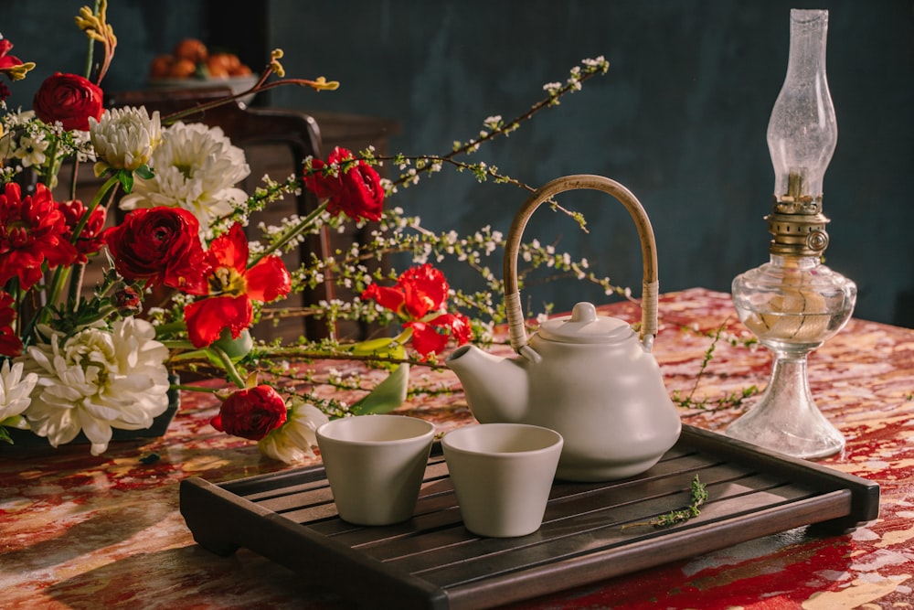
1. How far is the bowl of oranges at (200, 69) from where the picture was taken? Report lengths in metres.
~3.07 metres
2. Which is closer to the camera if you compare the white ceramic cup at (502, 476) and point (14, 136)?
The white ceramic cup at (502, 476)
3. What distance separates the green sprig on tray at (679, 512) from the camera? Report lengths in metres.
~1.07 metres
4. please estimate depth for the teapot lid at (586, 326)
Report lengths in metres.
~1.14 metres
